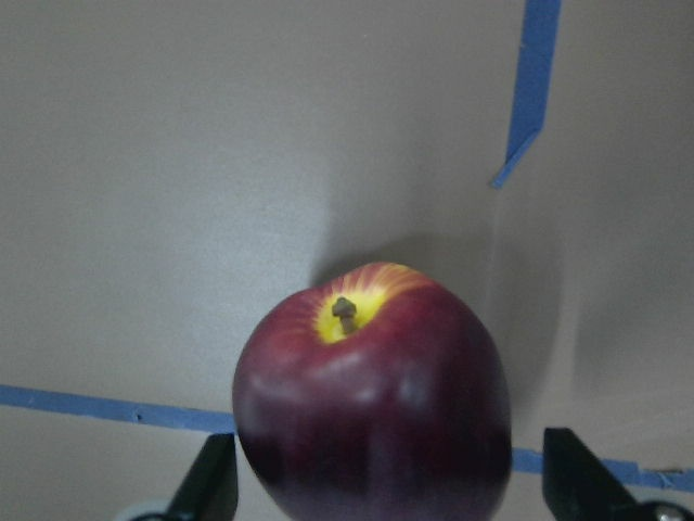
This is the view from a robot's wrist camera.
estimated depth of the surface at x=53, y=118: 176 mm.
the surface at x=523, y=348 depth estimate: 173 mm.
sensor-to-surface at x=478, y=462 distance: 126 mm.
